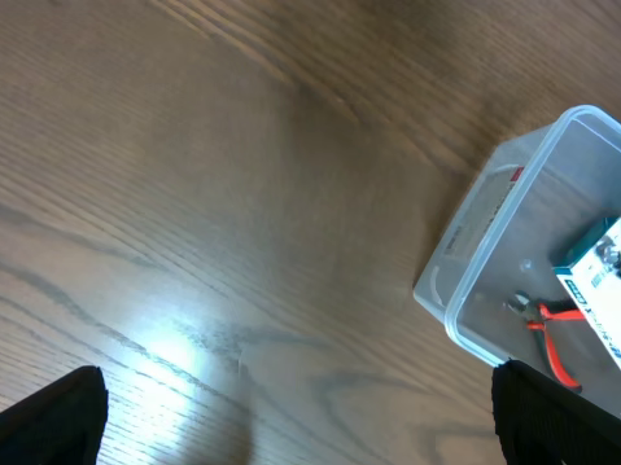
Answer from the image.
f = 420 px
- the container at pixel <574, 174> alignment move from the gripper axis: 23.8cm to the right; 4.7cm down
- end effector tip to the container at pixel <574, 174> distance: 38.2cm
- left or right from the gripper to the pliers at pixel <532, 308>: Right
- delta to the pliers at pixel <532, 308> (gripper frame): 20.2cm to the right; 16.0cm down; 24.6cm forward
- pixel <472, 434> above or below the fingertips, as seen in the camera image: Below
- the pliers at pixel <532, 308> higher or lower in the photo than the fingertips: Higher
